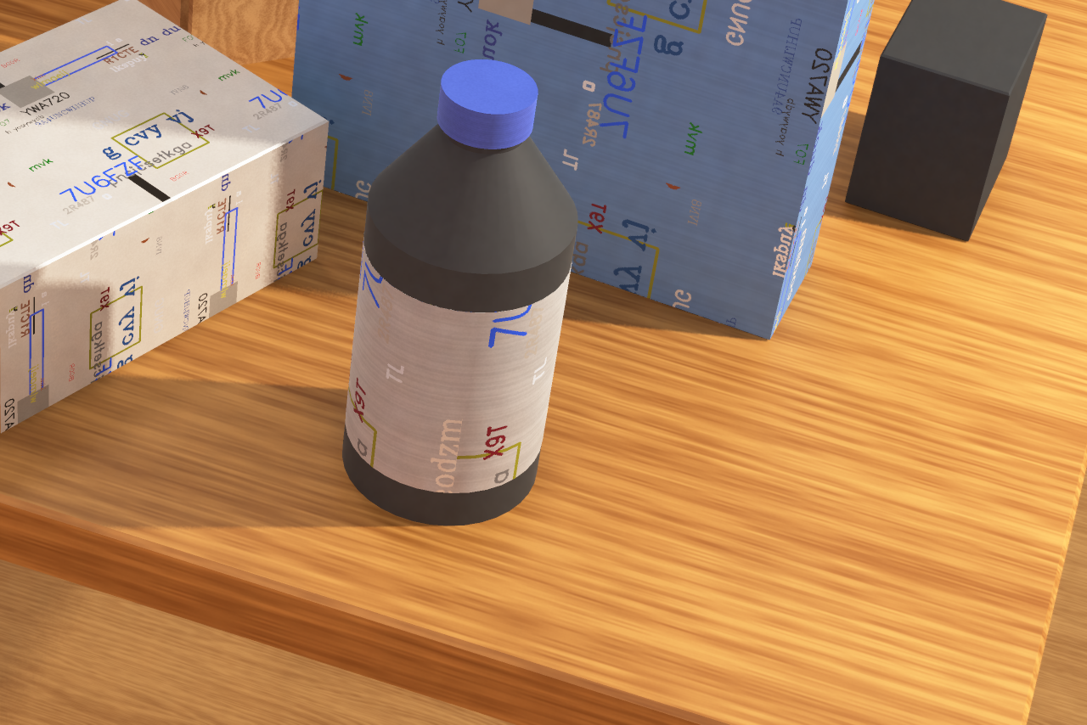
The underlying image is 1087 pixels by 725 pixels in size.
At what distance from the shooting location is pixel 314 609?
856 mm

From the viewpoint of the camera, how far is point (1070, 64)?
1.163 metres

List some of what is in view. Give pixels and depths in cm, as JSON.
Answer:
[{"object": "bottle", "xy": [459, 308], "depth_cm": 82.7}]

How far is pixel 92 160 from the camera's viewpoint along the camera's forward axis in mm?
911

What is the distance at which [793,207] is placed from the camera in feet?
3.105

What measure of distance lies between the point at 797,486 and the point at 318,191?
0.205m

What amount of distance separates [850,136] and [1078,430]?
0.189 m

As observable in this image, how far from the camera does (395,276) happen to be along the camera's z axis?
0.830 meters

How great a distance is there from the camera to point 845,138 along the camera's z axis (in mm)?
1096

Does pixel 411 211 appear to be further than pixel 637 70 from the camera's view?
No

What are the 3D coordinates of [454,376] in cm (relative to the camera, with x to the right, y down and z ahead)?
(-2.8, 0.4, 84.4)

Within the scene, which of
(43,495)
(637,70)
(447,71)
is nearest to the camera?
(447,71)

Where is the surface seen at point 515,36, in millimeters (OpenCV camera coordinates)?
(-10, -117, 950)

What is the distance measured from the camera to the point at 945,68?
1.013 meters

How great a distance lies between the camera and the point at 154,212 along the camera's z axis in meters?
0.896

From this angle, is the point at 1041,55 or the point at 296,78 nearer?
the point at 296,78

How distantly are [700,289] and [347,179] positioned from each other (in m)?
0.144

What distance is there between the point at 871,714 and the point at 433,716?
3.793ft
